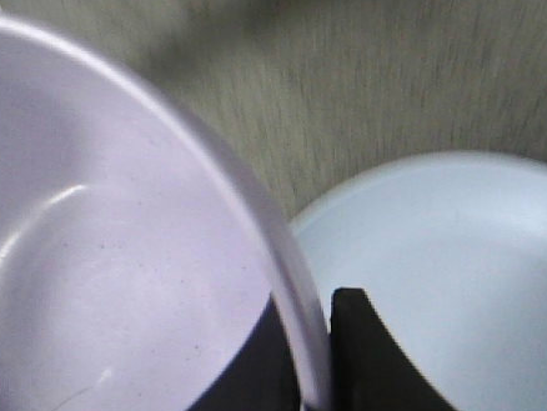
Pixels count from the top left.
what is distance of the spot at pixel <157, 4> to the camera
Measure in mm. 477 millimeters
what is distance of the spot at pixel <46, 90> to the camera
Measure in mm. 134 millimeters
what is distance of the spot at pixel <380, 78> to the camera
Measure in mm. 352 millimeters
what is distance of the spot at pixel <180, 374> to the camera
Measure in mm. 157 millimeters
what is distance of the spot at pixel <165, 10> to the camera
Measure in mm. 471 millimeters
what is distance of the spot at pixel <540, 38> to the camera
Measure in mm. 301 millimeters
